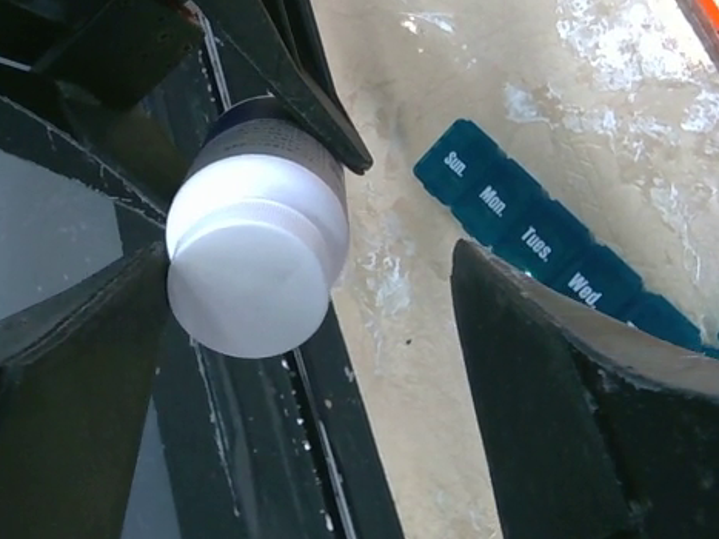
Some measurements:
Question: Am I right that the white bottle at <257, 222> is wider than 3 centimetres? Write 1 for yes and 0 for no.
Answer: 1

